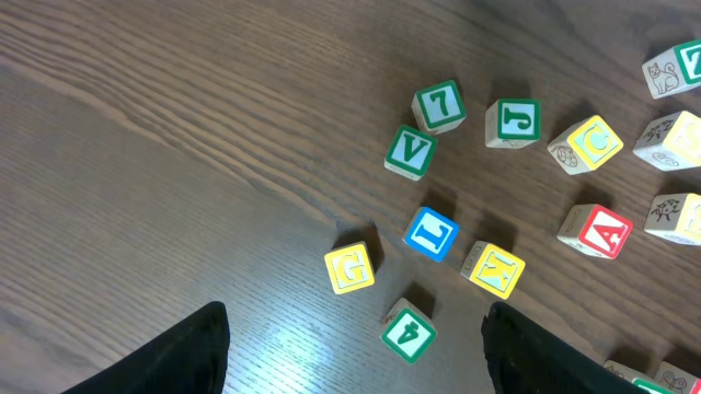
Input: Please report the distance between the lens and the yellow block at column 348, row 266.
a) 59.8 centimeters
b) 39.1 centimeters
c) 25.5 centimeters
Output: c
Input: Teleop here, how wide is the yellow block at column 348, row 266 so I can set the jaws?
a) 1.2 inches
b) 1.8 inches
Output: a
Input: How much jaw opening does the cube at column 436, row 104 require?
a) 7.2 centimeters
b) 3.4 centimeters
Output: b
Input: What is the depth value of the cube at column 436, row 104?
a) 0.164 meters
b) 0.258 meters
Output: b
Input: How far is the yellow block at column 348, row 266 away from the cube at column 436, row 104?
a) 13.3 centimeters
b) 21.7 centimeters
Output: a
